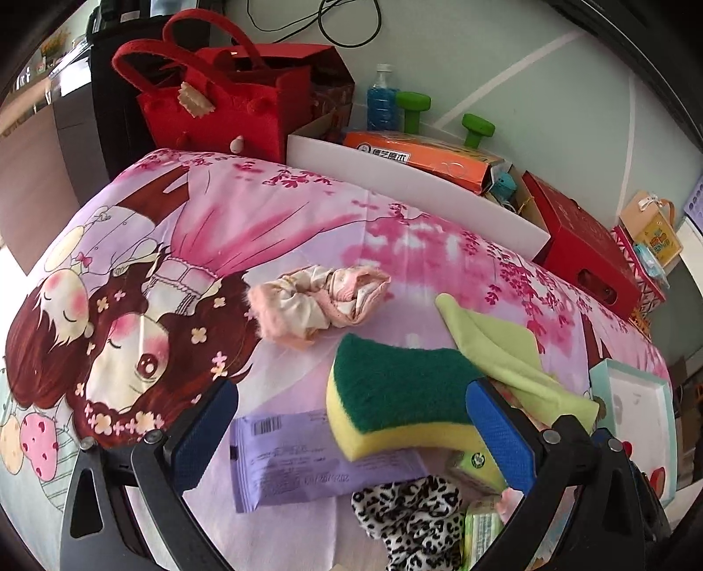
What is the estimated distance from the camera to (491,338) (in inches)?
8.78

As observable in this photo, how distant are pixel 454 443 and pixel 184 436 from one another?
13.2 centimetres

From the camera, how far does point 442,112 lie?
47.4 cm

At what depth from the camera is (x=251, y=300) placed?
0.559 feet

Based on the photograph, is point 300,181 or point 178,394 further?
point 300,181

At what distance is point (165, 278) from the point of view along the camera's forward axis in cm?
19.3

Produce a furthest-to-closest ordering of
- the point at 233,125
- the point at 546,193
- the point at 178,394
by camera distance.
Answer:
the point at 546,193 → the point at 233,125 → the point at 178,394

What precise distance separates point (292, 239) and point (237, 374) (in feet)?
0.45

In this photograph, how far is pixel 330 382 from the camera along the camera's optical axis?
0.14m

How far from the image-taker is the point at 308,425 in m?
0.13

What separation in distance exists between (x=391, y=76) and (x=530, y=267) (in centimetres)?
49.6

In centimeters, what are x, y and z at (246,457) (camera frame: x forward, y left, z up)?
(12.0, 5.6, -8.3)

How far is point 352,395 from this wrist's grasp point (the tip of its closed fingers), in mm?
13

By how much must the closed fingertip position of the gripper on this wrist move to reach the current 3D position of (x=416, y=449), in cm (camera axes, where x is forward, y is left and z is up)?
(0.4, -3.8, -4.9)

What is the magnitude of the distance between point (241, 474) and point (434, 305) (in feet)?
0.66

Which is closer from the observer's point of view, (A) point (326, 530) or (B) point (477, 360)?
(A) point (326, 530)

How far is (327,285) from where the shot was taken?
19.6 cm

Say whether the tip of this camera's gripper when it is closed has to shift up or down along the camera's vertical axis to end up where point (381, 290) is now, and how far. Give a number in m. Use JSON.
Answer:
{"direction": "up", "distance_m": 0.043}

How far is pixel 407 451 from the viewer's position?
132 millimetres

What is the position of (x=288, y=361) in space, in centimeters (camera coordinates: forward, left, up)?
(17.8, 4.2, -4.1)

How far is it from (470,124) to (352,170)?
32.6 cm

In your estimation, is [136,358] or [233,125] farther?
[233,125]

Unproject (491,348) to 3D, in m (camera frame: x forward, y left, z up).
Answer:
(0.204, -0.119, -0.040)

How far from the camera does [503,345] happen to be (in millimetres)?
223

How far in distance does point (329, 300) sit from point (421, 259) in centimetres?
12.6

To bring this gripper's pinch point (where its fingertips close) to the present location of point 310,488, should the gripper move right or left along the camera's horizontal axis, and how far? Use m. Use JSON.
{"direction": "left", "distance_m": 0.020}

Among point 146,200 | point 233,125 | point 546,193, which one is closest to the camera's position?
point 146,200
